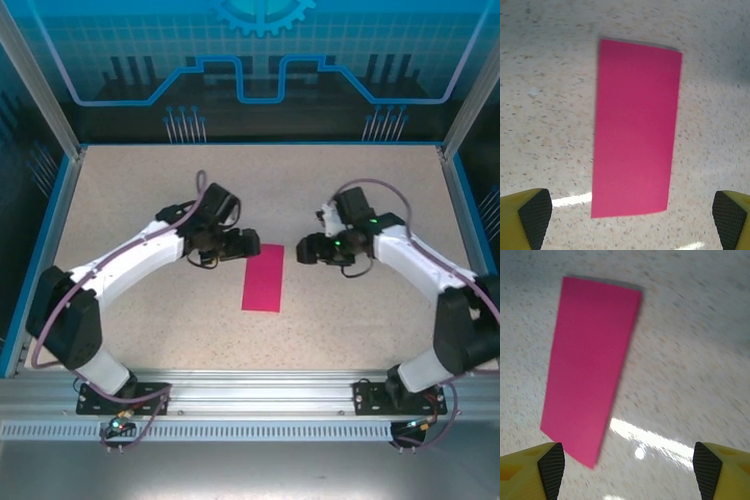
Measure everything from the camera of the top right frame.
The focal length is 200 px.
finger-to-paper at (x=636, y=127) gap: 0.138 m
